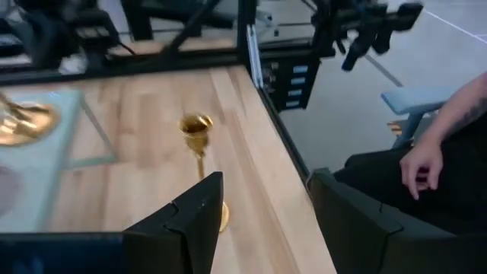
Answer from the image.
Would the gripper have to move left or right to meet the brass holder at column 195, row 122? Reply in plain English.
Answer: To line up with the brass holder at column 195, row 122, the gripper must shift left.
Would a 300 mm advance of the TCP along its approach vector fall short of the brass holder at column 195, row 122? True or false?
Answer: False.
